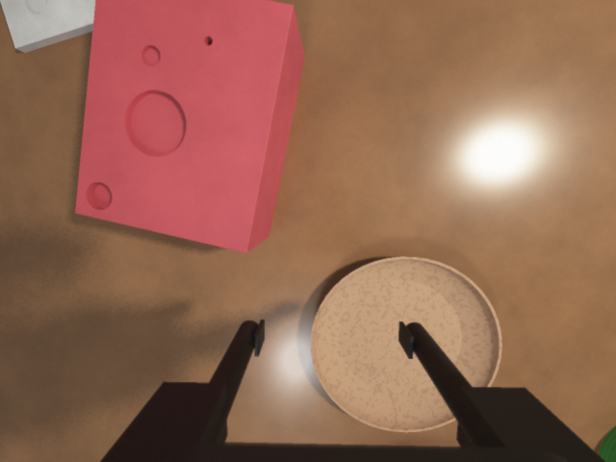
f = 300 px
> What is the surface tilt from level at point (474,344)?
27°
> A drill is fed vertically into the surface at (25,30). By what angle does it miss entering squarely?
0°
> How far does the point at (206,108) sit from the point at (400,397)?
28.7cm
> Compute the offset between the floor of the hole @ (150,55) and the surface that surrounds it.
0.3cm
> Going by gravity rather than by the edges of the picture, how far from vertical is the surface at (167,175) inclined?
90°
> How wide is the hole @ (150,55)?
1.3cm
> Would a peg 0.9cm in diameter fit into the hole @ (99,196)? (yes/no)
yes
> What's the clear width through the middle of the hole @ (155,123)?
4.1cm
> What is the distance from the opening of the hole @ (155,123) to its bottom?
0.6cm
